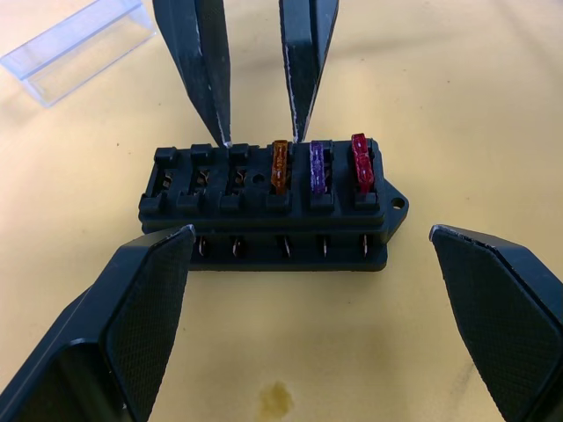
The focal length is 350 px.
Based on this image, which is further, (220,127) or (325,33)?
(220,127)

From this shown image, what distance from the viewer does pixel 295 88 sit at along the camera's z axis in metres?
0.11

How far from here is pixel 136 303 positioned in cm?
6.5

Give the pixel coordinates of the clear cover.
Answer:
(77,48)

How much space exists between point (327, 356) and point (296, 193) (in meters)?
0.06

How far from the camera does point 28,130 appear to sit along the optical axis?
209 millimetres

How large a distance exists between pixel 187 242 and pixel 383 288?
0.07 m

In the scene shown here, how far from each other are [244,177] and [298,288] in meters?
0.05

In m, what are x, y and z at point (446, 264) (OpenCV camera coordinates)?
(0.046, 0.016, 0.091)

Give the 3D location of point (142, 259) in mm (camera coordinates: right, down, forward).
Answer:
(-27, 11, 71)

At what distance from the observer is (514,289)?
0.212ft

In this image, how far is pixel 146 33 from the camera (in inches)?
9.71

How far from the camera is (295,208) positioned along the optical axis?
0.12m

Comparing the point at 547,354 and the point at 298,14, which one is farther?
the point at 298,14

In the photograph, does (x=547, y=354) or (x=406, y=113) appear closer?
(x=547, y=354)

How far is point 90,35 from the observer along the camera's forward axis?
0.24 metres

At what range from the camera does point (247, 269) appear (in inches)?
5.42

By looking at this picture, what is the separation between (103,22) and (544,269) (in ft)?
0.92

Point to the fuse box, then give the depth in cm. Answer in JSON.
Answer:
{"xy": [268, 205], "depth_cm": 11.8}
